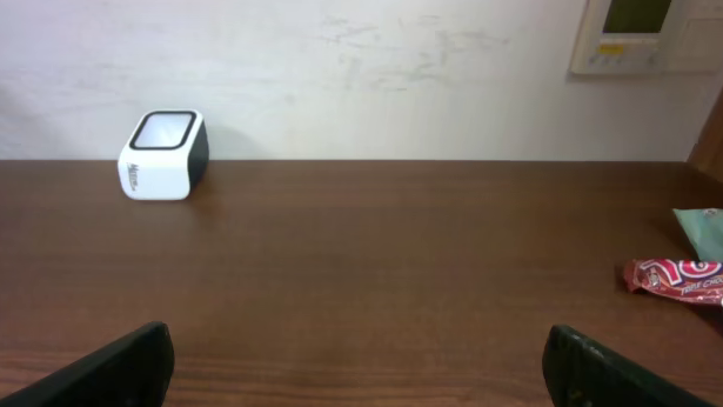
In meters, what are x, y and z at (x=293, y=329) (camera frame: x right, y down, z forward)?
(-0.057, 0.105, 0.317)

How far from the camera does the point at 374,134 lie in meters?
0.623

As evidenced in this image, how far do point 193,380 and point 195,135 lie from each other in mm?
343

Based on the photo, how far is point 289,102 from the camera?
1.949ft

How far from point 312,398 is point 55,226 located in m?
0.393

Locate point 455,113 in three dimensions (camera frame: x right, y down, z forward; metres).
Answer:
(0.151, -0.144, 0.611)

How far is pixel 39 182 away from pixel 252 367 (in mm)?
493

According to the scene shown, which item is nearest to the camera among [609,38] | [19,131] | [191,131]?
[191,131]

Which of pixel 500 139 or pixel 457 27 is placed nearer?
pixel 457 27

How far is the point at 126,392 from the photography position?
0.253ft

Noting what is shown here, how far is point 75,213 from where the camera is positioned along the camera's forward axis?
47.4 centimetres

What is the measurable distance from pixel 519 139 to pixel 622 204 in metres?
0.183

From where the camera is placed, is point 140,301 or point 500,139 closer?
point 140,301

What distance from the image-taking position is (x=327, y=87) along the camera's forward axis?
585 millimetres

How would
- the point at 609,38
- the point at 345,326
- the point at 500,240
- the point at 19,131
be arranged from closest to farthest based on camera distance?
the point at 345,326
the point at 500,240
the point at 609,38
the point at 19,131

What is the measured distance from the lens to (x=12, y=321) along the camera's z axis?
0.318 metres

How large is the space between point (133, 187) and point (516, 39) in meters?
0.576

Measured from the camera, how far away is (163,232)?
44.0cm

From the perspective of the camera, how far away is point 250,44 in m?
0.551

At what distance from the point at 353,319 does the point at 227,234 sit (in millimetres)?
194

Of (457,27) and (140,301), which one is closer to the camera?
(140,301)

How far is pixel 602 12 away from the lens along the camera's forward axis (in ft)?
1.776

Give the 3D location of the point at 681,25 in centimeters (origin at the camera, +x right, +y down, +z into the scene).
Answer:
(46.4, -25.8, 55.4)
